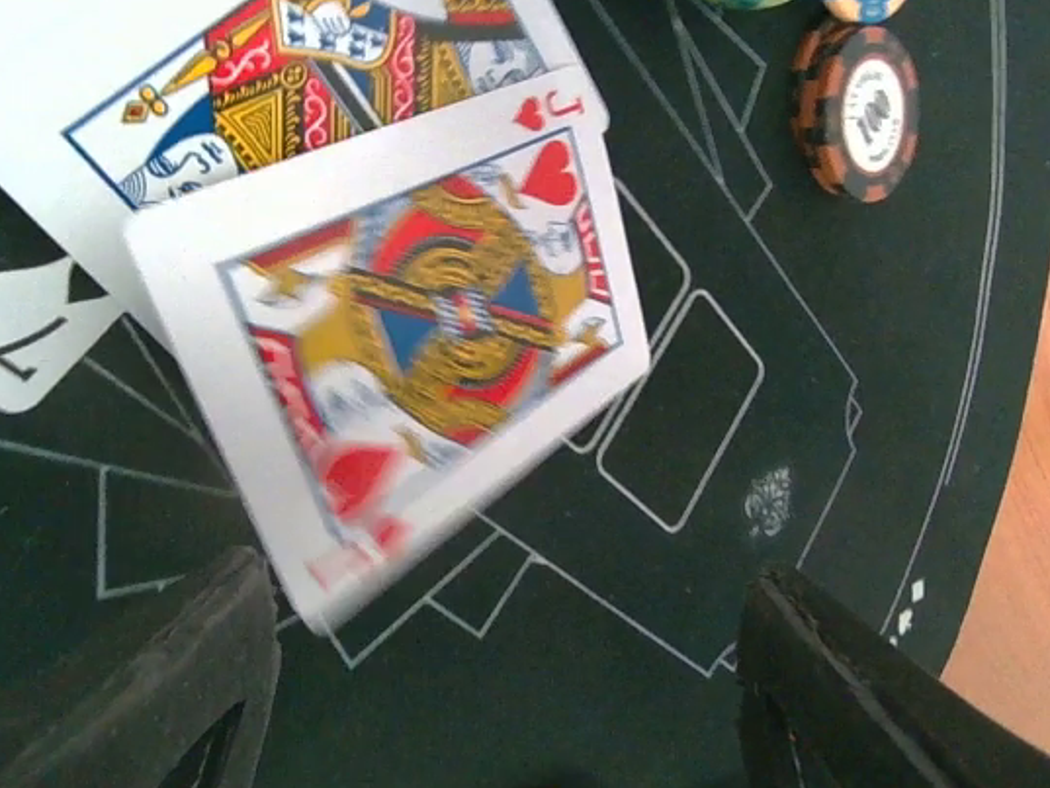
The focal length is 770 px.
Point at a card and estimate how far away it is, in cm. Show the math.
Position in the image: (399, 309)
Edges: (348, 140), (500, 492)
Size in pixels = √((500 - 348)² + (492 - 140)²) = 383 px
True size ≈ 6.6 cm
Distance from the camera = focal length · true size / size in pixels = 770 · 6.6 / 383 = 13.3 cm
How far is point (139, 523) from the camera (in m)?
0.103
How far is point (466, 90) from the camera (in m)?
0.125
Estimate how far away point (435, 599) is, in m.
0.133
